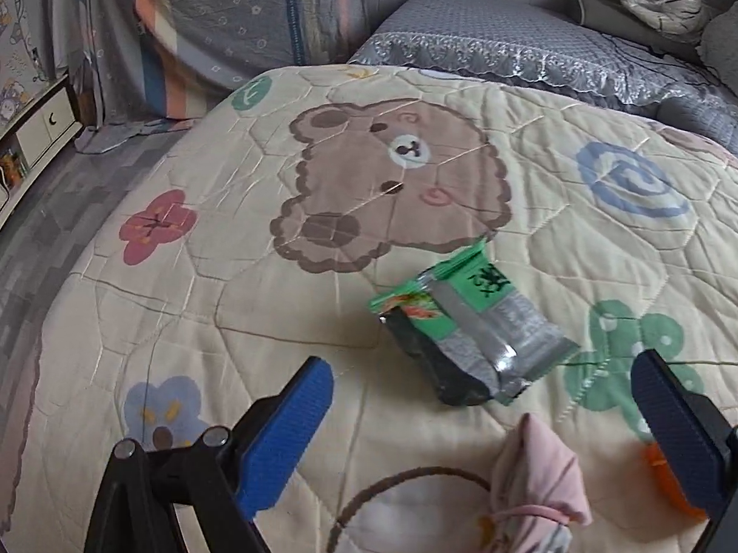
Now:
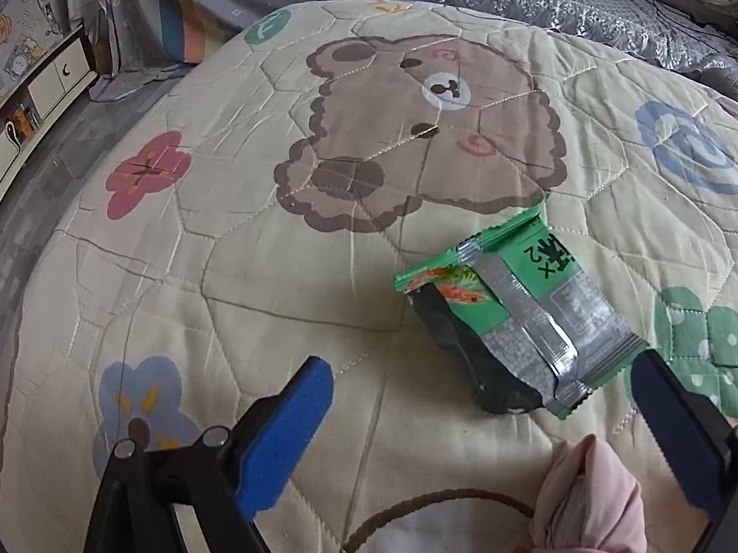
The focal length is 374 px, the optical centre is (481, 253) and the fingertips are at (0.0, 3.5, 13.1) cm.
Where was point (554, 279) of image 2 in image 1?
[493, 298]
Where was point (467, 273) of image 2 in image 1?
[425, 296]
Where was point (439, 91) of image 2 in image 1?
[403, 152]
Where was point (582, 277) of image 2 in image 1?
[516, 295]
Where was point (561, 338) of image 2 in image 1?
[500, 342]
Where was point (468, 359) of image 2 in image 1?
[430, 364]
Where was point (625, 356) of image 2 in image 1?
[559, 356]
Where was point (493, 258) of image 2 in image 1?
[445, 284]
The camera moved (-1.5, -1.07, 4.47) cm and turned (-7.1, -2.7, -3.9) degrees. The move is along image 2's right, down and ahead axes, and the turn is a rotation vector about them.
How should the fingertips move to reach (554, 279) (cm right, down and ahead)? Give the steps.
Same point in image 1: (493, 298)
Lens distortion: small
With the camera's turn undone = (493, 298) rotated by (7.1, 2.7, 3.9) degrees = (509, 253)
Shift in x = 509 - 554 = -45 px
Pixels from centre = 509 - 481 = 28 px
Depth = (focal length * move right - pixels from centre * move ahead) / shift = (374 * (-1.5) - 28 * 4.47) / (-45) = (-561 - 125.16) / (-45) = -686.16 / (-45) = 15.2 cm
Right of the camera = (x - centre x) * depth / focal length = (554 - 481) * 15.2 / 374 = 3.0 cm
Down from the camera = (y - centre y) * depth / focal length = (279 - 253) * 15.2 / 374 = 1.1 cm
From the fingertips = (right, down, depth) - fingertips = (3.0, 1.1, 15.2) - (0.0, 3.5, 13.1) = (3.0, -2.4, 2.1) cm
Between the fingers? no
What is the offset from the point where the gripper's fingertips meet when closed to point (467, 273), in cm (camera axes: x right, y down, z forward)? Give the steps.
Same point in image 1: (425, 296)
Lens distortion: small
With the camera's turn undone = (425, 296) rotated by (7.1, 2.7, 3.9) degrees = (442, 246)
Shift in y = 246 - 273 = -27 px
Pixels from centre = 246 - 253 = -7 px
Depth = (focal length * move down - pixels from centre * move ahead) / shift = (374 * (-1.07) - (-7) * 4.47) / (-27) = (-400.18 - (-31.29)) / (-27) = -368.89 / (-27) = 13.7 cm
Right of the camera = (x - centre x) * depth / focal length = (467 - 481) * 13.7 / 374 = -0.5 cm
Down from the camera = (y - centre y) * depth / focal length = (273 - 253) * 13.7 / 374 = 0.7 cm
From the fingertips = (right, down, depth) - fingertips = (-0.5, 0.7, 13.7) - (0.0, 3.5, 13.1) = (-0.5, -2.8, 0.6) cm
Between the fingers? no
